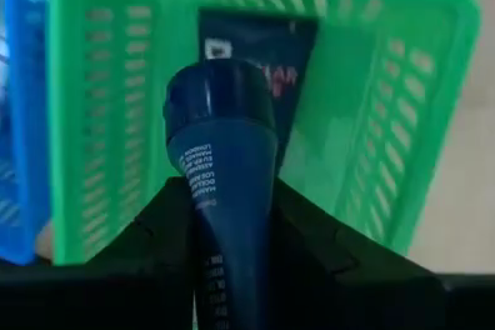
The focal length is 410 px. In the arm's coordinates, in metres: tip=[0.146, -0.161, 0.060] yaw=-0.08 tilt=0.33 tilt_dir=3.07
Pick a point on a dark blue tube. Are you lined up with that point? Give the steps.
Dark blue tube: pixel (215, 105)
Going straight down, the gripper lands at: (270, 99)
Offset right in the image ≈ 0.000 m
Offset up in the image ≈ 0.028 m
Image right, in the arm's axes = (cos(yaw), sin(yaw)) = (cos(-0.08), sin(-0.08)) = (0.997, -0.080)
Image up, in the arm's axes = (-sin(yaw), cos(yaw)) = (0.080, 0.997)
Move = offset right × image right + offset up × image up = 0.000 × (0.997, -0.080) + 0.028 × (0.080, 0.997) = (0.002, 0.028) m
Target = tip + move = (0.146, -0.161) + (0.002, 0.028) = (0.148, -0.133) m
Distance to move = √(0.002² + 0.028²) = 0.028 m
Lined up (within 0.02 m)? 0.028 ≥ 0.02, so no
